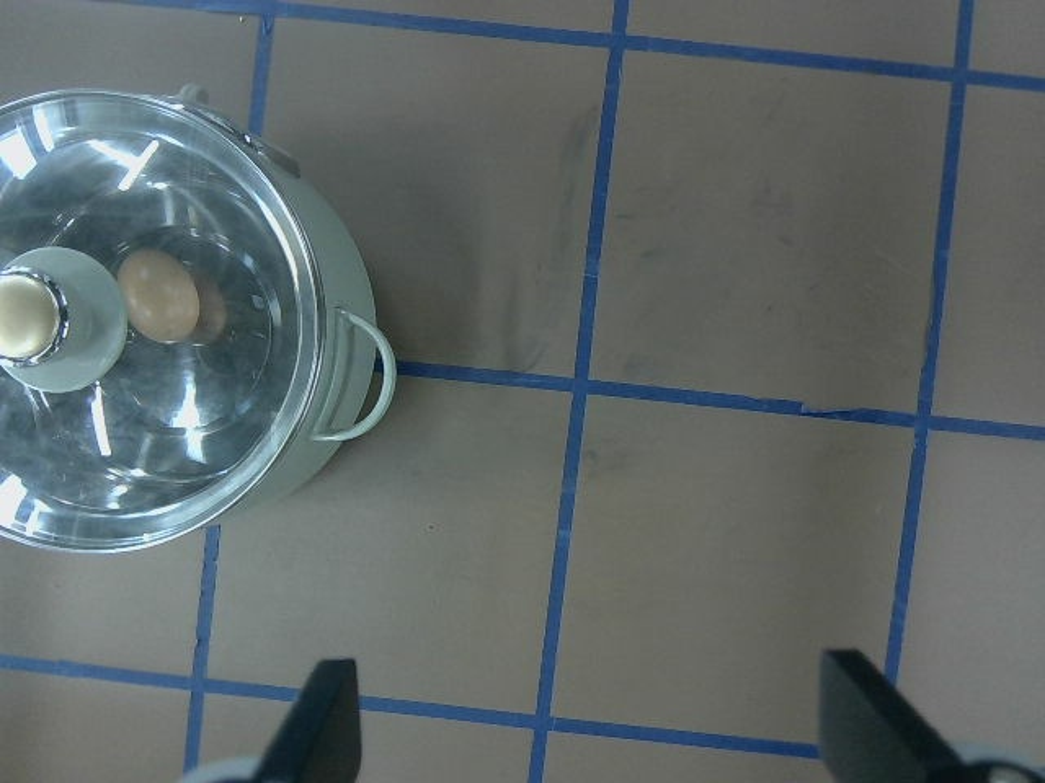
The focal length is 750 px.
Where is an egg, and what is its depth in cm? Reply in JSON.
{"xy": [157, 286], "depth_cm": 44.6}
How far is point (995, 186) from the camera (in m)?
0.513
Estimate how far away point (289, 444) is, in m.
0.390
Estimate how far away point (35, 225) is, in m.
0.440
